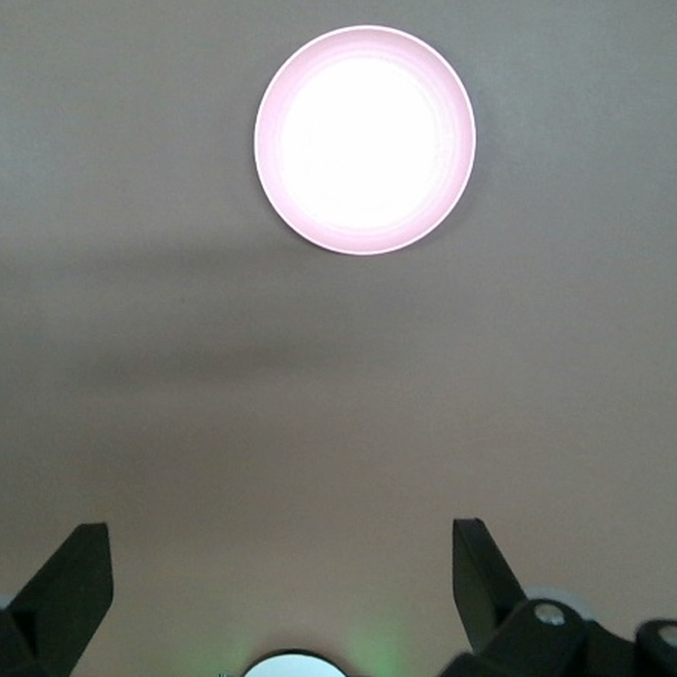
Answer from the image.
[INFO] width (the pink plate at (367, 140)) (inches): 7.8
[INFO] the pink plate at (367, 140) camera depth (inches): 20.9
